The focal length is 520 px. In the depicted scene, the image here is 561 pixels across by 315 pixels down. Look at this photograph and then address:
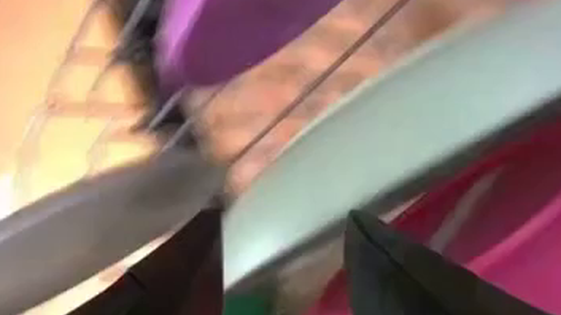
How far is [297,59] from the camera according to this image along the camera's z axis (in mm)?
434

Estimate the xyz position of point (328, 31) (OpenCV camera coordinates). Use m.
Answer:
(0.036, -0.099, 0.408)

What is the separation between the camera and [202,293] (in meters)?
0.075

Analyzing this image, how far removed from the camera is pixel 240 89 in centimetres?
48.3

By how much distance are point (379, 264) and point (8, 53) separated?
3.653ft

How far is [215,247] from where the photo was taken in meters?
0.092

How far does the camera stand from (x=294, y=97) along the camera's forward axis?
0.438 m

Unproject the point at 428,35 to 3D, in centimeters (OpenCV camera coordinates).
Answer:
(9.7, -8.1, 35.1)

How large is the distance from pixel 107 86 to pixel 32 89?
0.320m

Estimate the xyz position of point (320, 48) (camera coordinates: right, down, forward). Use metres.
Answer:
(0.031, -0.087, 0.416)

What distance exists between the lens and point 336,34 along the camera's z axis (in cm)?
40.4

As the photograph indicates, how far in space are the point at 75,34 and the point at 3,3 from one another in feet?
1.339

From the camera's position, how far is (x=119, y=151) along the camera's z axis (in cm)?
66.2

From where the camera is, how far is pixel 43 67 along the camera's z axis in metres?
0.867

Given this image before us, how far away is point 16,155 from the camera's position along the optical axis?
3.220 ft

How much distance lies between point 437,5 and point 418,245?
28.9 centimetres

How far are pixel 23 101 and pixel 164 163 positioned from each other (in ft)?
2.447
